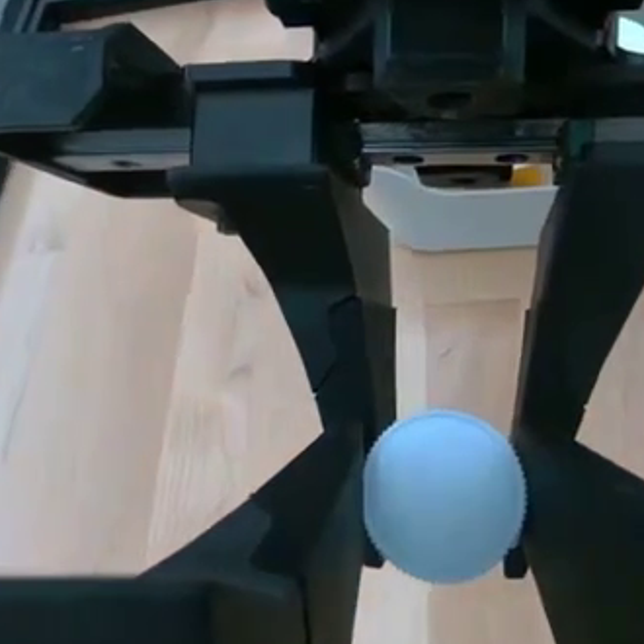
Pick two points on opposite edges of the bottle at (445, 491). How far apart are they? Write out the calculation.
True size ≈ 2.6 cm
Edges: (445, 410), (445, 582)
Size in the image = 582 - 410 = 172 px
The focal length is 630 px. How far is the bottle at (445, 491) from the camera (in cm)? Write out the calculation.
Distance from the camera = focal length · true size / size in the image = 630 · 2.6 / 172 = 9.5 cm
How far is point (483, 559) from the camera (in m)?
0.094
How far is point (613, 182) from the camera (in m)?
0.092
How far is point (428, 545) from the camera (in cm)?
9.5
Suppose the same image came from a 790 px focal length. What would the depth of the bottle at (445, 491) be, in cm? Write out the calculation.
Distance from the camera = focal length · true size / size in the image = 790 · 2.6 / 172 = 11.9 cm
